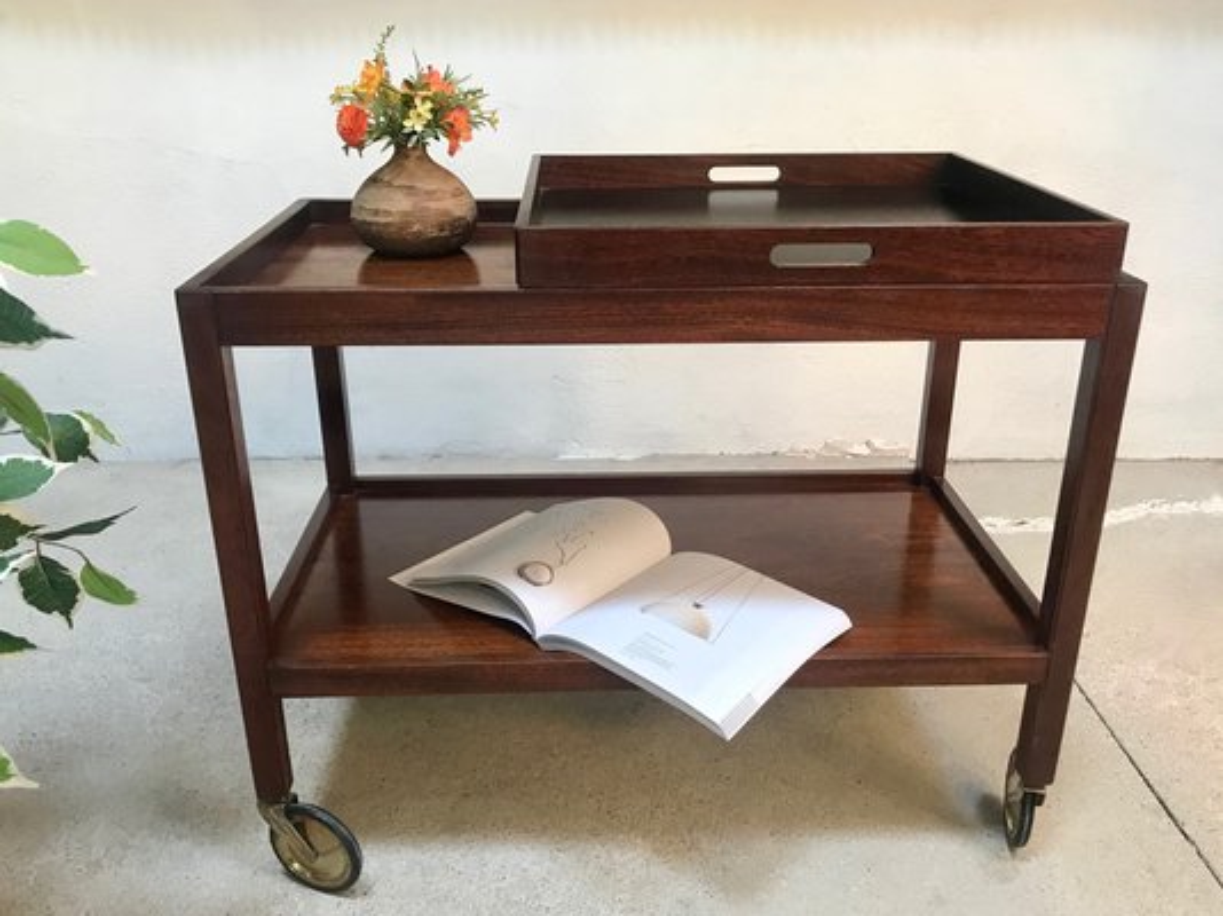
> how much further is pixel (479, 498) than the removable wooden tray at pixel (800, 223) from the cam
0.9 ft
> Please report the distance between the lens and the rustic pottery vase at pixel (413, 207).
4.3 ft
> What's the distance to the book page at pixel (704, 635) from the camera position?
4.4 ft
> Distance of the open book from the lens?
4.5 ft
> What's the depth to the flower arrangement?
4.4 ft
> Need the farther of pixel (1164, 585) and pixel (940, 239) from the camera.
pixel (1164, 585)
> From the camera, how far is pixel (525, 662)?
4.3 ft
